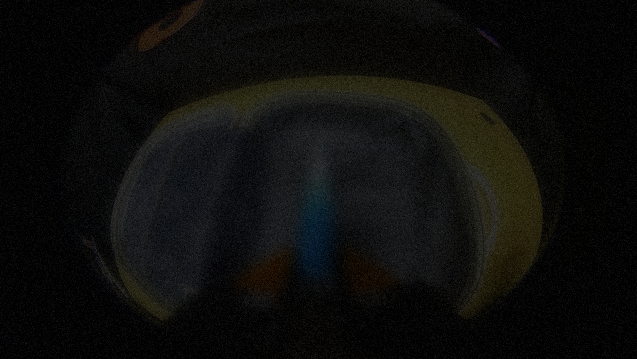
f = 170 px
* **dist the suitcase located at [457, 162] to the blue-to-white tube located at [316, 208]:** 5.2in
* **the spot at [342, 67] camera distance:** 11.9in
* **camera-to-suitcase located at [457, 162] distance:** 4.3in
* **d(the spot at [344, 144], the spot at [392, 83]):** 10.5in
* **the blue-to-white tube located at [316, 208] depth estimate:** 5.3in
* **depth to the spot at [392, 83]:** 11.7in
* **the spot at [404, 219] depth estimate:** 5.9in
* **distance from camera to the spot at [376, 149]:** 7.5in
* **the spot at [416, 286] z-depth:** 2.4in
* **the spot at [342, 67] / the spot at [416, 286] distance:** 17.0in
